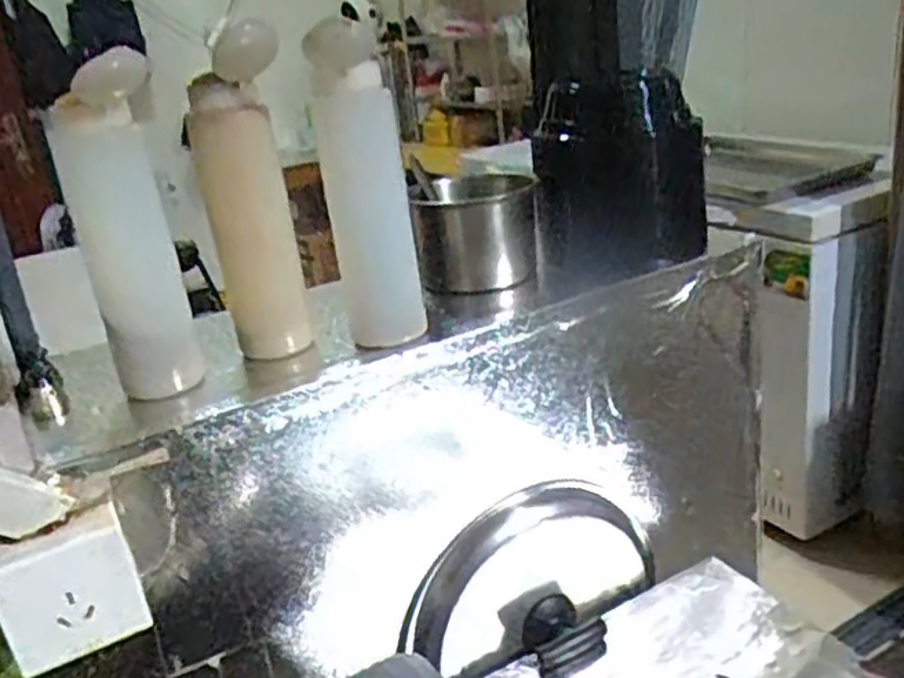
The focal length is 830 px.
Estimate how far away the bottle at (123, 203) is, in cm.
60.1
